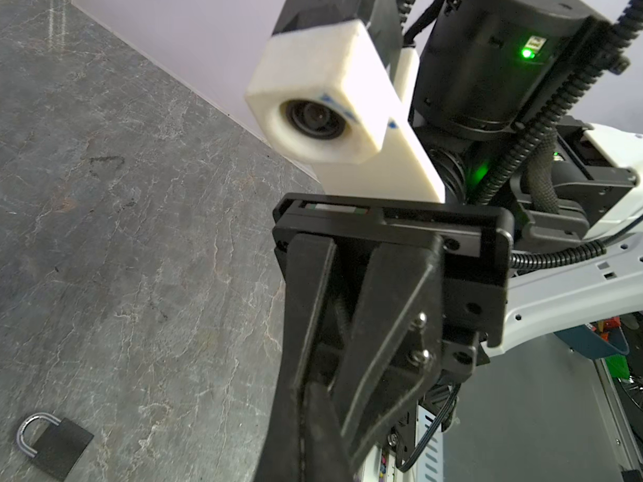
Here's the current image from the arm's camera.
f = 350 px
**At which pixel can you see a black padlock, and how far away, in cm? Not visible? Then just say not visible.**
(53, 445), 27.1cm

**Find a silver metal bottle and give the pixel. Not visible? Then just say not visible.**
not visible

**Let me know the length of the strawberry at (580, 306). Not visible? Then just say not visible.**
not visible

